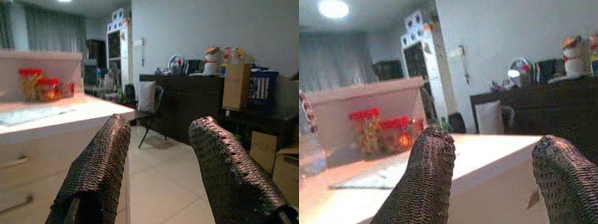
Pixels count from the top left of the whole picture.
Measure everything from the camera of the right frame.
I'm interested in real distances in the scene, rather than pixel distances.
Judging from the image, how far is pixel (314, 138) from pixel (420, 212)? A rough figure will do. 91 centimetres
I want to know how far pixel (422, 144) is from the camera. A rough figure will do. 8 centimetres
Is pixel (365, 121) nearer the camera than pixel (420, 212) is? no
